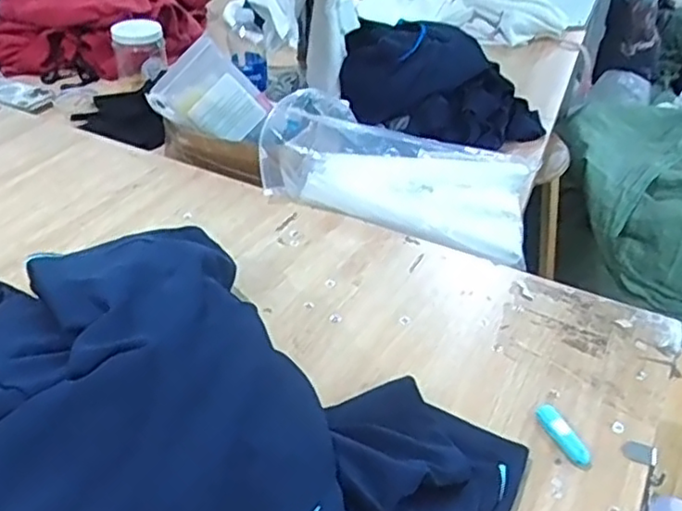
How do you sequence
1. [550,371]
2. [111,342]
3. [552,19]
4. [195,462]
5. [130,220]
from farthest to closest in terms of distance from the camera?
[552,19] → [130,220] → [550,371] → [111,342] → [195,462]

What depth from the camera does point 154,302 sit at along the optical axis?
573mm

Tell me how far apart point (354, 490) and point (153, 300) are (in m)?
0.230

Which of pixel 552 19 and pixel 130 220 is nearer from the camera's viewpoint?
pixel 130 220

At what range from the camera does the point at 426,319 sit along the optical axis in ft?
2.471

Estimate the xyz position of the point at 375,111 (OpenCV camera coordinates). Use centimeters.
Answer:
(5.8, -23.9, 111.0)

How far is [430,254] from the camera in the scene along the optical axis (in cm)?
85.4

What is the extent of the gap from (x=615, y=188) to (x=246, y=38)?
923 millimetres

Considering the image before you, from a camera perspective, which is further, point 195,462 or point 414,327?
point 414,327

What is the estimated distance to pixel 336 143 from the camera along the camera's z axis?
39.72 inches

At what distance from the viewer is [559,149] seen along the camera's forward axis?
134.0 centimetres

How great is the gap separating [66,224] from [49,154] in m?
0.200

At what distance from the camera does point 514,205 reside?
97.0 centimetres

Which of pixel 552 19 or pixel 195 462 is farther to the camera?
pixel 552 19

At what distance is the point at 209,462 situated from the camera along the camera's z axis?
486 millimetres

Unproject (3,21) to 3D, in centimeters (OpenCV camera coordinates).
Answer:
(-65.4, -45.3, 131.3)

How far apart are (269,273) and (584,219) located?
99.7cm

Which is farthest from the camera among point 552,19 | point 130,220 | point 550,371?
point 552,19

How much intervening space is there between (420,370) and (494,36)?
1068mm

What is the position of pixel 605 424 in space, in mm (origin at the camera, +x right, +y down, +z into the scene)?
(255, 163, 640)

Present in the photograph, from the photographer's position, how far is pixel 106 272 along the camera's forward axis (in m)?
0.591

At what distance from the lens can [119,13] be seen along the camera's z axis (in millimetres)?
1294

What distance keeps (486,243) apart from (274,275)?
0.934 ft
